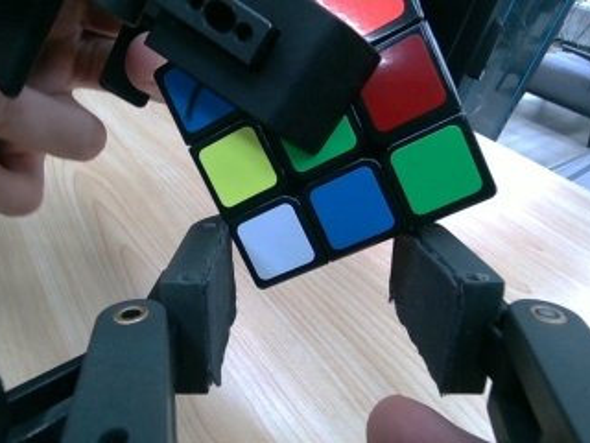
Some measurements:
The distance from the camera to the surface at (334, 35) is 0.074 metres.
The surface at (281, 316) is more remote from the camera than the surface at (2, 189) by 0.091 metres.
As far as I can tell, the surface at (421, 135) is 0.082 metres from the camera.
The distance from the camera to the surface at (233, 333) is 0.205 metres.
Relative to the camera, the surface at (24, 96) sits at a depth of 0.118 metres.
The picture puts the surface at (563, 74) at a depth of 2.729 metres.
